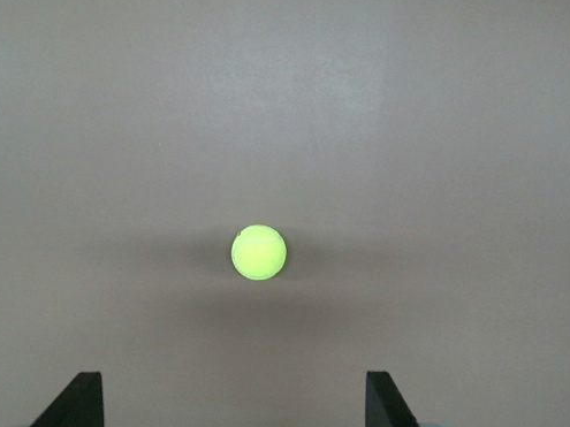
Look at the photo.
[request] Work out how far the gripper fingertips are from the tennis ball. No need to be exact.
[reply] 11 in
